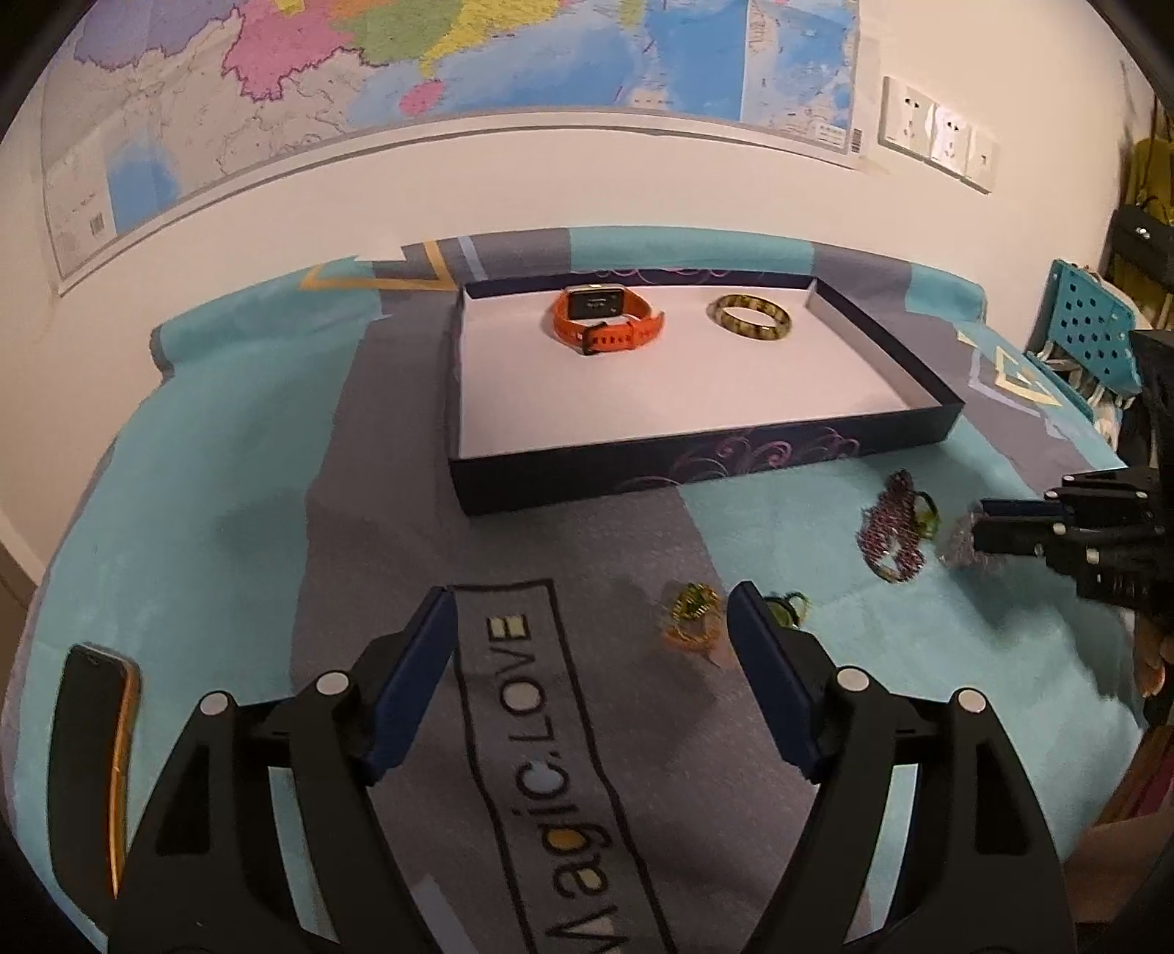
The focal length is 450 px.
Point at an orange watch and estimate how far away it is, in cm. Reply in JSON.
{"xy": [585, 303], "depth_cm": 29.6}
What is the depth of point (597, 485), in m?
0.187
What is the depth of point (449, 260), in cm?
33.4
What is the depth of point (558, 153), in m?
0.307
